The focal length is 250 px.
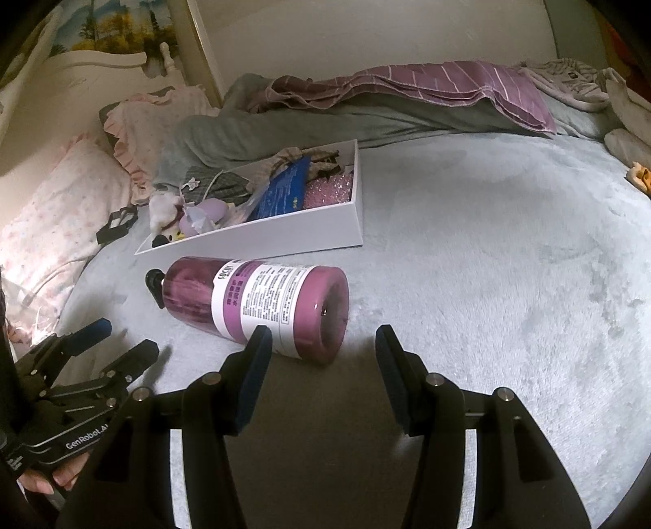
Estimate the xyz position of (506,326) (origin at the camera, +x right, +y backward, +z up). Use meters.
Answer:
(0.111, -0.119, -0.035)

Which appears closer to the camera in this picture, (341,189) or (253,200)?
(341,189)

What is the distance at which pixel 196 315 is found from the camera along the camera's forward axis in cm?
15.0

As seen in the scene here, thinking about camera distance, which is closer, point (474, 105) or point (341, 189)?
point (341, 189)

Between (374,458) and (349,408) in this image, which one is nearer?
(374,458)

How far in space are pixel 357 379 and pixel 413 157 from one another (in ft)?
1.033

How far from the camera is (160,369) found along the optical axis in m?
0.160

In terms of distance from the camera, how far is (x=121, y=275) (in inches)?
12.10

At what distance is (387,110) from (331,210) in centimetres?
30.1

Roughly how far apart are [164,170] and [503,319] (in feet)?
2.057

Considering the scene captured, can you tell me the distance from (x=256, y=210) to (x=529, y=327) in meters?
0.248

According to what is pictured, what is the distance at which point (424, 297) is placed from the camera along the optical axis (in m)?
0.154

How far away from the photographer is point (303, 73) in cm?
93.7

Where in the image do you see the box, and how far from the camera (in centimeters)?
(264, 240), 20.8 centimeters

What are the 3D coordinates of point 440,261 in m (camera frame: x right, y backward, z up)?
(0.087, -0.170, 0.005)

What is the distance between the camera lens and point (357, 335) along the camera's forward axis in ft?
0.484

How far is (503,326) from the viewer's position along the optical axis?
4.72 inches

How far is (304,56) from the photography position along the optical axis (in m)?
0.873
